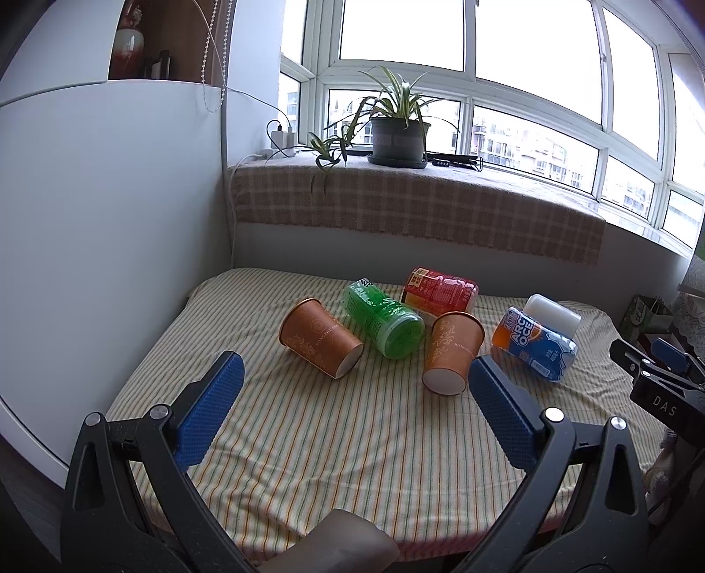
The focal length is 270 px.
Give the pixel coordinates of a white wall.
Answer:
[110,220]

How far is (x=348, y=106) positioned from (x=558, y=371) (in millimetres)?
1267

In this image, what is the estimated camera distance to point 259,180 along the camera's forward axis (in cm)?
53.0

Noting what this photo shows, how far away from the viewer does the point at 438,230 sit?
53.3 cm

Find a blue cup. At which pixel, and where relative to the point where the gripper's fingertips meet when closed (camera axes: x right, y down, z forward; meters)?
[533,344], offset (0.232, 0.050, 0.157)

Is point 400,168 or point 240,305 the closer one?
point 240,305

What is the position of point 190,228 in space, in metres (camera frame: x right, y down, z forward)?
(-0.320, -0.098, 0.456)

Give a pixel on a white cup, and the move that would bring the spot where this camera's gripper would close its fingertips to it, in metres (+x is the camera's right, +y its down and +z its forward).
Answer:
(551, 314), offset (0.288, 0.017, 0.186)

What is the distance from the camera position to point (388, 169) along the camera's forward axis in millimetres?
503

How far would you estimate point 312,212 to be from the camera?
0.553m

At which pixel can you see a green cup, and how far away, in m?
(382, 318), 0.320 m

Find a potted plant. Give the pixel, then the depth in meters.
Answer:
[396, 136], 0.540 meters

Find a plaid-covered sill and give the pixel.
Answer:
(414,211)

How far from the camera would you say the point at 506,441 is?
0.222 ft

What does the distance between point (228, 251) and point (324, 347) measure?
1.472 ft

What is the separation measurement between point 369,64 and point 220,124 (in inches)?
33.66

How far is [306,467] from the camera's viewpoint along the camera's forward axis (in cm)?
20.4

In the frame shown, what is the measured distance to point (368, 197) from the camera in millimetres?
523

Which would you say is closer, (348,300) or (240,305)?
(348,300)

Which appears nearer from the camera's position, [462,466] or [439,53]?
[462,466]

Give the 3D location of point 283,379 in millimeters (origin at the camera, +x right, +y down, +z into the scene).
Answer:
(-82, 116, 292)

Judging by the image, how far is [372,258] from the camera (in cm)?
58.2
